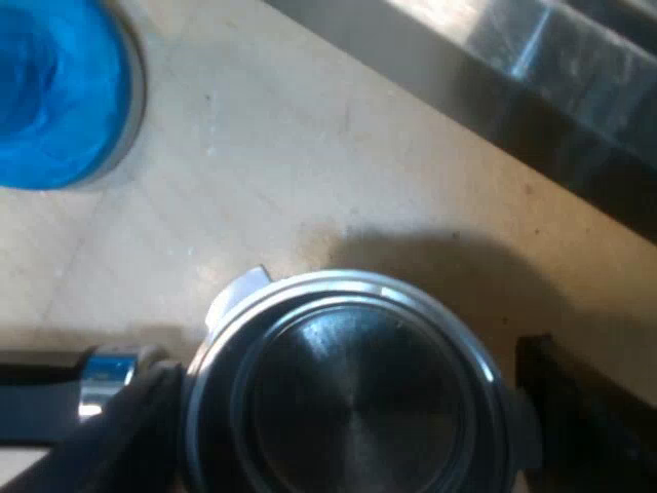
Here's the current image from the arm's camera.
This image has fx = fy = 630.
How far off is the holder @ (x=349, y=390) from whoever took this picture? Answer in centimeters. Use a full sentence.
The holder @ (x=349, y=390) has a depth from the camera of 11.9 centimeters.

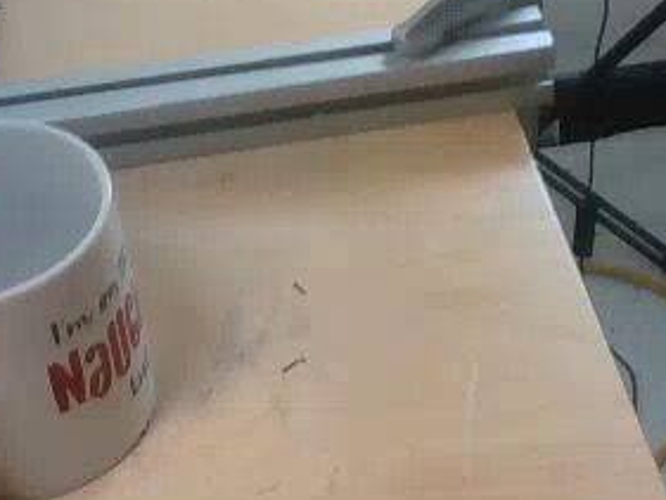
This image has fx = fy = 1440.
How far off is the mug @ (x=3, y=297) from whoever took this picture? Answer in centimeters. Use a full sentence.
The mug @ (x=3, y=297) has a depth from the camera of 40.0 centimeters.

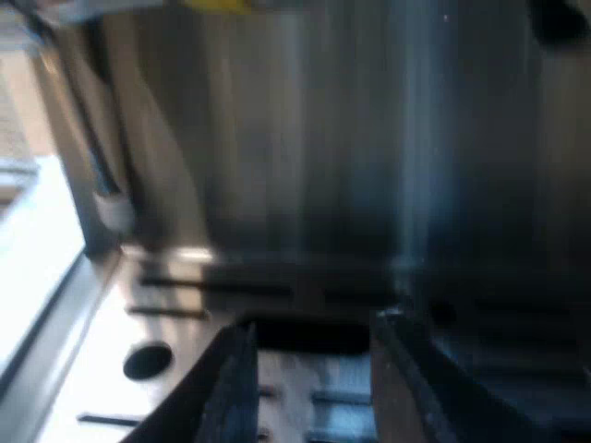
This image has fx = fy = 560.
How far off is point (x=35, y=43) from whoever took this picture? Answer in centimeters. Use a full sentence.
Point (x=35, y=43) has a depth from the camera of 19.2 centimeters.

